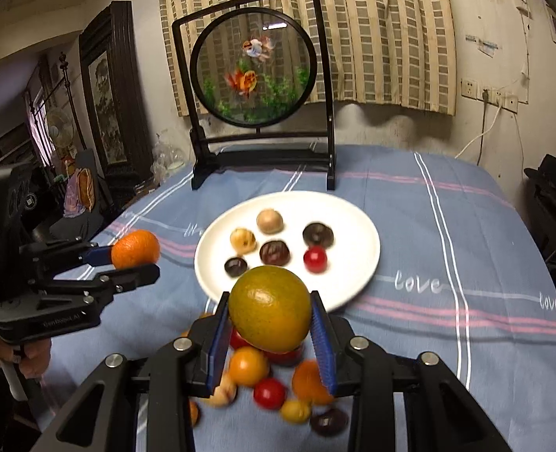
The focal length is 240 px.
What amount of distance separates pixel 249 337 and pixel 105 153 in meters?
2.051

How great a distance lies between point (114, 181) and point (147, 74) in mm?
883

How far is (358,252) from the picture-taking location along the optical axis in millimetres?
316

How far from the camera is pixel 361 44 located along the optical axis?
28.96 inches

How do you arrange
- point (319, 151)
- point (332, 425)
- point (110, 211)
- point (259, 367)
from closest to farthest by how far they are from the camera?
1. point (332, 425)
2. point (259, 367)
3. point (319, 151)
4. point (110, 211)

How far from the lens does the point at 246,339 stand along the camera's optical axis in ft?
0.324

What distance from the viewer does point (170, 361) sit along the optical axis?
6.1 centimetres

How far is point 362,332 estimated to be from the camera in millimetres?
230

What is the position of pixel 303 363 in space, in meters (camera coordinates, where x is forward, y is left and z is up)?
(0.186, -0.023, -0.120)

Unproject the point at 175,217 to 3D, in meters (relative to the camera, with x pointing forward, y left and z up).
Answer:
(0.480, 0.218, 0.020)

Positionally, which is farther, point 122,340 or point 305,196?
point 305,196

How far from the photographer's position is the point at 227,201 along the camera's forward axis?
48.5 cm

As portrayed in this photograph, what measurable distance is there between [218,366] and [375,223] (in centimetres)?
35.8

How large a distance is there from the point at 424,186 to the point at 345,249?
0.856 ft

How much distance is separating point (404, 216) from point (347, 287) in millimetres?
194

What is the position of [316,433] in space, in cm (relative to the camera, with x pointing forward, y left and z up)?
(14.8, -3.5, -17.6)

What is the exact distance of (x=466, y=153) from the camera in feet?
2.725

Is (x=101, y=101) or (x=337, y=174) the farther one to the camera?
(x=101, y=101)

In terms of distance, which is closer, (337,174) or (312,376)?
(312,376)

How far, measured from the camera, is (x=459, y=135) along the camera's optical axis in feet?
2.732

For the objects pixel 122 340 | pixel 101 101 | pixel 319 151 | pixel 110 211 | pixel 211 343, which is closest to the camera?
pixel 211 343

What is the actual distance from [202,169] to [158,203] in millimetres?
155

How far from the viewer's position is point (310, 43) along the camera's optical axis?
389 mm
